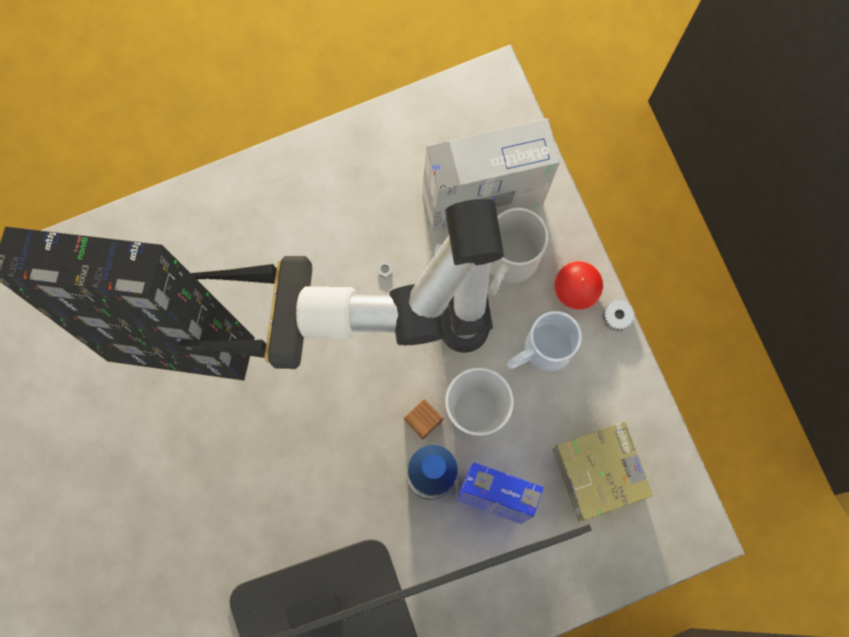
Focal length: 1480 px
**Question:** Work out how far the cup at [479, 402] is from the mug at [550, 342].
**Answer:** approximately 0.13 meters

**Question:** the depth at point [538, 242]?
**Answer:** approximately 2.02 meters

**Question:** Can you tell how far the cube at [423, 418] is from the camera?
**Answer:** approximately 1.97 meters

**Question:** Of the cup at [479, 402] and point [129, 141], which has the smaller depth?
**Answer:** the cup at [479, 402]

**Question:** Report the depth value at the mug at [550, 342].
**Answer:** approximately 2.03 meters

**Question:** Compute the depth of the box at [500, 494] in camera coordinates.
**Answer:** approximately 1.82 meters

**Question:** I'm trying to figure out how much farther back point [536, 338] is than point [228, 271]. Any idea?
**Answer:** approximately 0.39 meters

